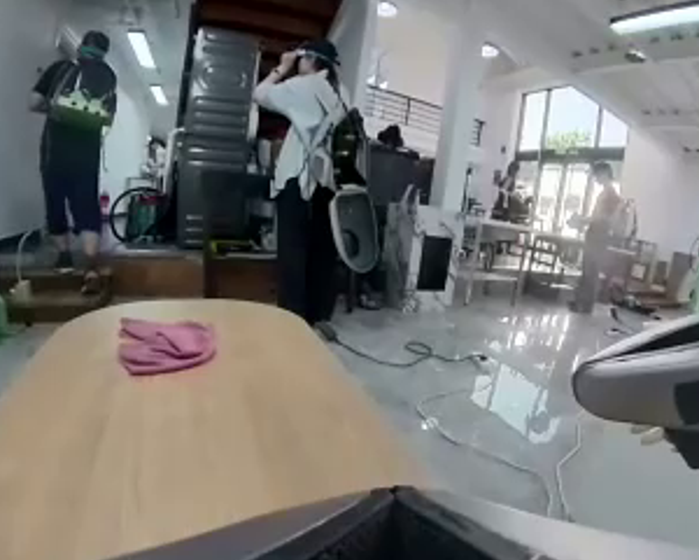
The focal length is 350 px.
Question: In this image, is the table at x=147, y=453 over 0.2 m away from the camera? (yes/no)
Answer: Yes

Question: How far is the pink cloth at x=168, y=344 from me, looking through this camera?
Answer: Around 0.51 m

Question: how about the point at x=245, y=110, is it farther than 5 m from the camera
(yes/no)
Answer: No

